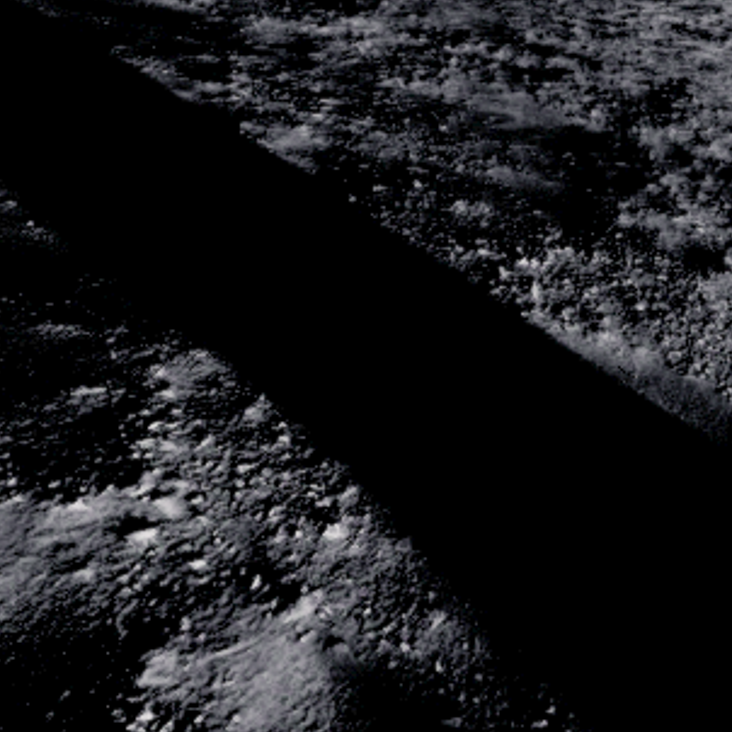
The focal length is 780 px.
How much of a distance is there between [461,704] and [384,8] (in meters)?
8.03

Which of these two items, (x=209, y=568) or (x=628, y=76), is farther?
(x=628, y=76)

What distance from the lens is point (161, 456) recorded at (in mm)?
2754

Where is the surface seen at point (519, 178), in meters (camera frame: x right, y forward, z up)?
(1.29, 6.36, 1.55)

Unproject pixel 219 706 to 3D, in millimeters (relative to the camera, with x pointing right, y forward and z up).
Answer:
(-383, 2096, -910)

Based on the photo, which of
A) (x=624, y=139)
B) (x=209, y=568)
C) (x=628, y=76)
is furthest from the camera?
(x=628, y=76)

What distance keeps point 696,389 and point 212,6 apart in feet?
18.2

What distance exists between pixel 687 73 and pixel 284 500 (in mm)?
9931

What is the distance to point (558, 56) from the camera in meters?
9.20

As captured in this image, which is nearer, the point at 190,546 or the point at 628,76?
the point at 190,546

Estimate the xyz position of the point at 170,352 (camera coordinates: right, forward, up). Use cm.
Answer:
(-80, 328, 5)

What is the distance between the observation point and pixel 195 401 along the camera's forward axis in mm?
3064

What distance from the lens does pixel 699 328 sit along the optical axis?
5.37 m

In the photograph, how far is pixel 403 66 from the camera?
763cm

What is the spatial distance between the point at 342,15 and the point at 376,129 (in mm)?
2538

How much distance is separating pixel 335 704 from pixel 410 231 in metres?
3.44

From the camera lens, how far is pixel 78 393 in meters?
2.86

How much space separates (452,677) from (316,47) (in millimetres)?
6345

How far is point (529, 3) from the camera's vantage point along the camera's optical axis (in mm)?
10447

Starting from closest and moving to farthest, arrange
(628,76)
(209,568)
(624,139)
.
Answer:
(209,568) < (624,139) < (628,76)

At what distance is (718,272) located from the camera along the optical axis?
618cm

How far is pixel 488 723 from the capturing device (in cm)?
236
